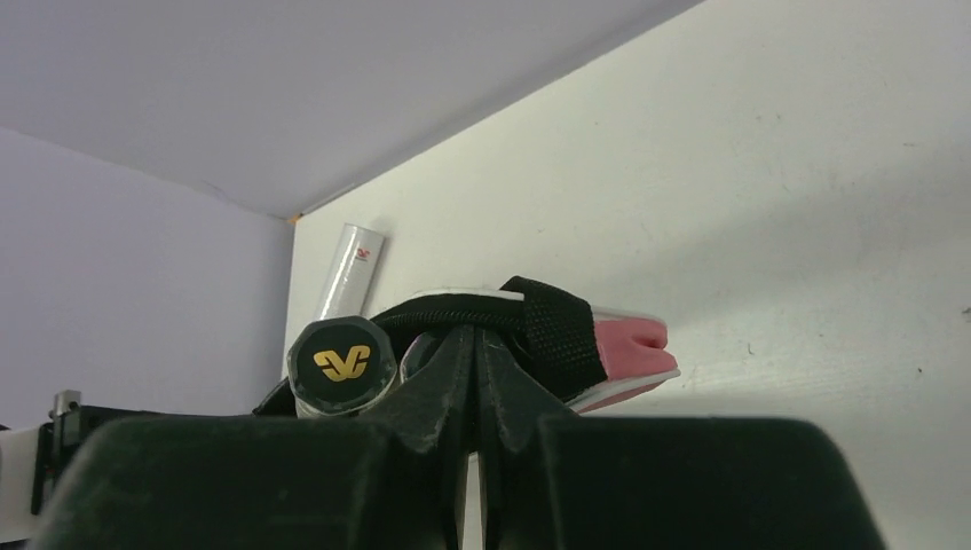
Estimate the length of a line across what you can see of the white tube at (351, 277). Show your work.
Real span ≈ 6.6 cm
Endpoints: (329, 270), (370, 284)
Span in the image = √((370 − 329)² + (284 − 270)²) = 43 px
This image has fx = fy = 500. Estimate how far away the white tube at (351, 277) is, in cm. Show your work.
Depth = focal length × real span / span in the image = 500 × 6.6 / 43 = 76.7 cm
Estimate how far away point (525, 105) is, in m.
0.682
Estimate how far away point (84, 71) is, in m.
0.609
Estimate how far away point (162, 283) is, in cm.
80.9
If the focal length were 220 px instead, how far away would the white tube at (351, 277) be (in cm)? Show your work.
Depth = focal length × real span / span in the image = 220 × 6.6 / 43 = 33.8 cm
